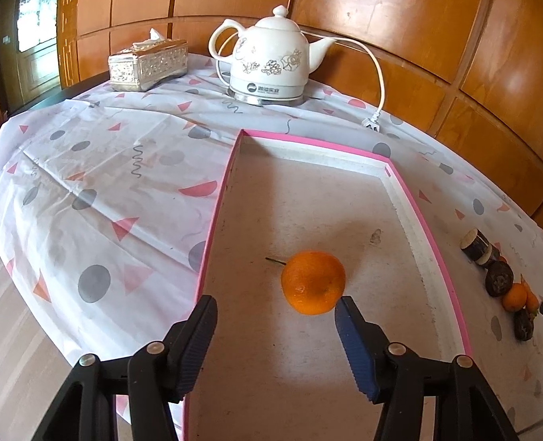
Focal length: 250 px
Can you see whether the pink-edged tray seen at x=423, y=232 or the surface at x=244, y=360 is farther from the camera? The pink-edged tray seen at x=423, y=232.
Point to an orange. x=313, y=282
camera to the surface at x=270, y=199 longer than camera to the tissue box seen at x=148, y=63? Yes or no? No.
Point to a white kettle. x=273, y=65
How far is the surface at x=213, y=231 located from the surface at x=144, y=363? 10.8 cm.
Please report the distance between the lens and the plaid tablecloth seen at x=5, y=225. There isn't a plaid tablecloth in this view.
